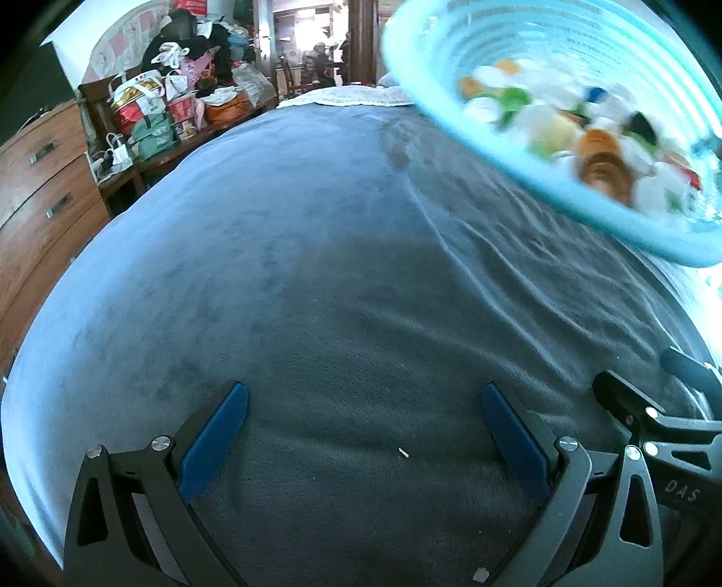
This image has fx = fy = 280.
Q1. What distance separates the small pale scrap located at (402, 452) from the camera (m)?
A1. around 0.092 meters

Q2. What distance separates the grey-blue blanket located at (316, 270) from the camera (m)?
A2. around 0.160 meters

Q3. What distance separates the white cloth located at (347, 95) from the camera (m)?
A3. around 0.722 meters

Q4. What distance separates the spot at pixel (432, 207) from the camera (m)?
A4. around 0.225 meters

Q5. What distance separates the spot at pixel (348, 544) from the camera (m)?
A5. around 0.067 meters

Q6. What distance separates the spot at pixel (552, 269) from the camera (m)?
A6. around 0.176 meters

